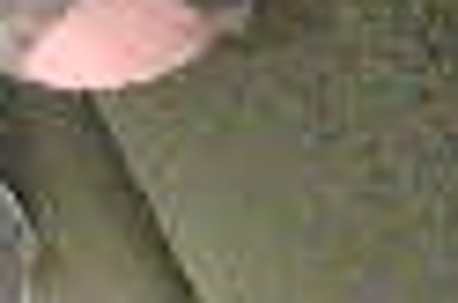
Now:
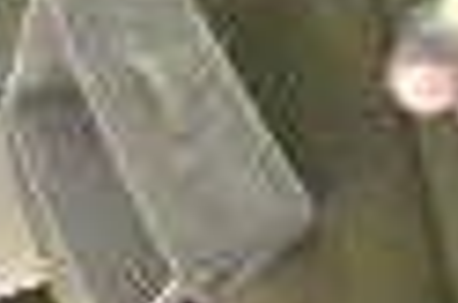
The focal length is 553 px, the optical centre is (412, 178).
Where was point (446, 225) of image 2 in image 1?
[176, 245]
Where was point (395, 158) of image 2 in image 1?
[73, 131]
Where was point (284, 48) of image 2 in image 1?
out of view
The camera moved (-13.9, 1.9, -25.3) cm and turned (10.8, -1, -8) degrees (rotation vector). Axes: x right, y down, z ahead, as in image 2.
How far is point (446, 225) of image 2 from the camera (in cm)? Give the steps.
Same point in image 1: (176, 245)
Lens distortion: too large to triangulate
Depth by eye ≈ 48.5 cm
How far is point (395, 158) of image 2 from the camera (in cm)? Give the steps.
Same point in image 1: (73, 131)
Lens distortion: too large to triangulate
Depth by eye ≈ 49.6 cm
